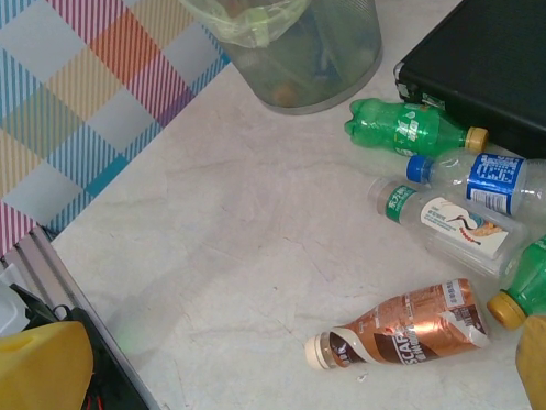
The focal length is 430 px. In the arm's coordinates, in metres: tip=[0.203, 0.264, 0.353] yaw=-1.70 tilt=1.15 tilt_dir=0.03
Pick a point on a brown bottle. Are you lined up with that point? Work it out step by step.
Brown bottle: at (405, 328)
Going straight down, the gripper lands: below the image
Offset right in the image ≈ -0.004 m
Offset up in the image ≈ 0.096 m
Image right, in the arm's axes = (cos(yaw), sin(yaw)) = (cos(-1.70), sin(-1.70)) = (-0.129, -0.992)
Image up, in the arm's axes = (-sin(yaw), cos(yaw)) = (0.992, -0.129)
Move = offset right × image right + offset up × image up = -0.004 × (-0.129, -0.992) + 0.096 × (0.992, -0.129) = (0.096, -0.008) m
Target = tip + move = (0.203, 0.264) + (0.096, -0.008) = (0.299, 0.256) m
Length of the move = √(0.096² + (-0.008)²) = 0.096 m
Lined up (within 0.02 m)? 0.096 ≥ 0.02, so no
